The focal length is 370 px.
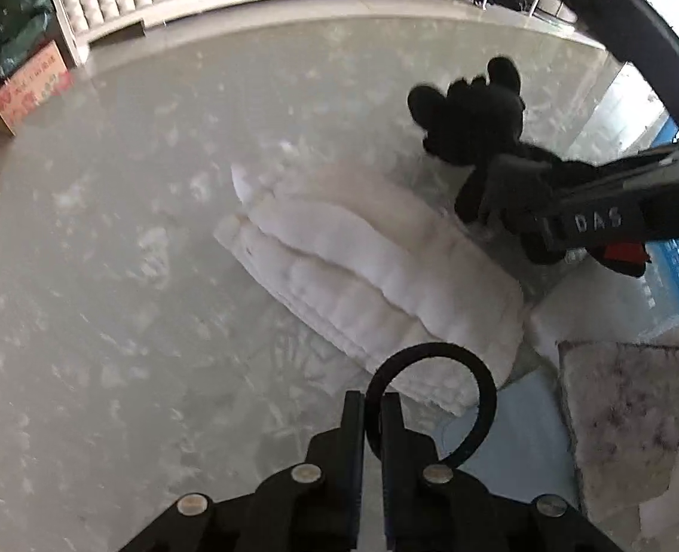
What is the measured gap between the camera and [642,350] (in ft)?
0.454

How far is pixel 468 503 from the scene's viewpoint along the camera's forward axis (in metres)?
0.057

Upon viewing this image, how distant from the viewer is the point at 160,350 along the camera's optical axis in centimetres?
16.8

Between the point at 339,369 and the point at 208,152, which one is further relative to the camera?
the point at 208,152

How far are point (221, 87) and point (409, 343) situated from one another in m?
0.239

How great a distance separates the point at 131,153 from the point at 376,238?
0.187 metres

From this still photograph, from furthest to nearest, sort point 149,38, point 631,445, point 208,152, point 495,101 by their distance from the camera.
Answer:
point 149,38
point 208,152
point 495,101
point 631,445

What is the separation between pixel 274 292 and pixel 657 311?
0.257 metres

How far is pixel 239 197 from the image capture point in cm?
20.7

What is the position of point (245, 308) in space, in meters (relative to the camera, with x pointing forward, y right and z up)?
(0.179, -0.047, -0.016)

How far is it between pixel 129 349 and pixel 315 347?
0.327 feet

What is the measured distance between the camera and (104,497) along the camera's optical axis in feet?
0.437

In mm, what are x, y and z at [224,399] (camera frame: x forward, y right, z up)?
(160, -55, -57)

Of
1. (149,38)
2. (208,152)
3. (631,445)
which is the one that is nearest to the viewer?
(631,445)

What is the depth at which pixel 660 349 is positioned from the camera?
134 millimetres

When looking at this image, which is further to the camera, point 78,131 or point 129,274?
point 78,131

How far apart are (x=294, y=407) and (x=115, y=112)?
278 millimetres

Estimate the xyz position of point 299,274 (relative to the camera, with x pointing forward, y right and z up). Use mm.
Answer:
(186, -20, 1)

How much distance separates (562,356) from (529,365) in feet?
0.061

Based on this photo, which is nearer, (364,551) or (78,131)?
(364,551)

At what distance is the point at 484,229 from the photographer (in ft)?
0.663

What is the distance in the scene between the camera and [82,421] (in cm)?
14.9

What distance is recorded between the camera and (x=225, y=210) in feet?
0.667
